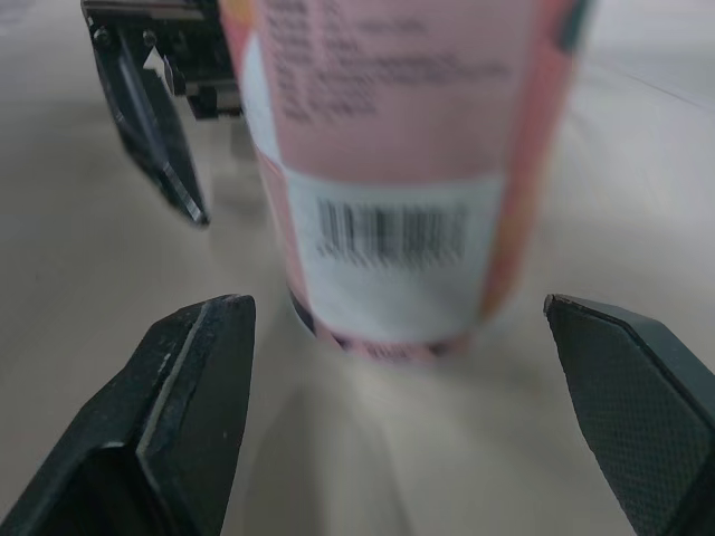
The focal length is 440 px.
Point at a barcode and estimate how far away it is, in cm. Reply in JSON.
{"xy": [369, 235], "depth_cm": 7.6}
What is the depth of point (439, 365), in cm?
10.0
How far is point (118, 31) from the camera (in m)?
0.135
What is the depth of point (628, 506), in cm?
7.1
